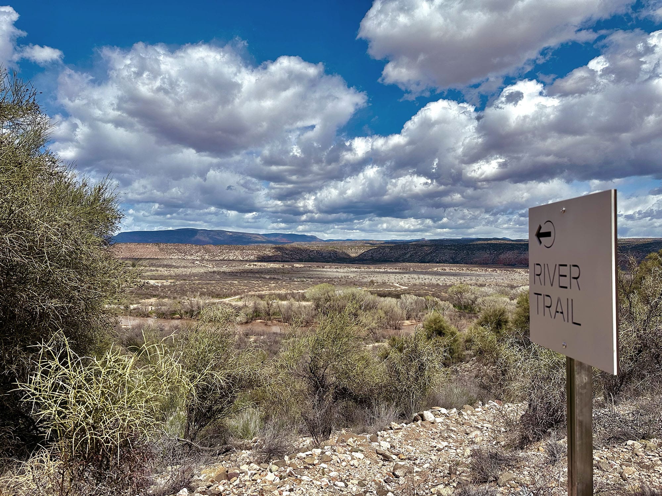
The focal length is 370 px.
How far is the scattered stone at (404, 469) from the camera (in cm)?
529.7
